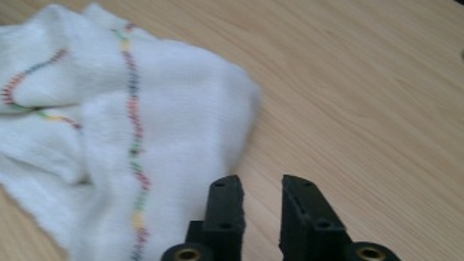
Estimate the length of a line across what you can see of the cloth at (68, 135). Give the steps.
Actual size ≈ 11.7 cm
Endpoints: (7, 191), (173, 40)
Size in the image = √((173 - 7)² + (191 - 40)²) = 224 px
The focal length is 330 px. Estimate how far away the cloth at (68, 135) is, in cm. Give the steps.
Distance = focal length × actual size / size in the image = 330 × 11.7 / 224 = 17.2 cm
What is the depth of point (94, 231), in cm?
14.6
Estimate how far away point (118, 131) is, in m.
0.160
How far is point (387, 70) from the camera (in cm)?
27.4
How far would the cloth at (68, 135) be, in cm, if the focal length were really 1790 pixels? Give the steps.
Distance = focal length × actual size / size in the image = 1790 × 11.7 / 224 = 93.5 cm
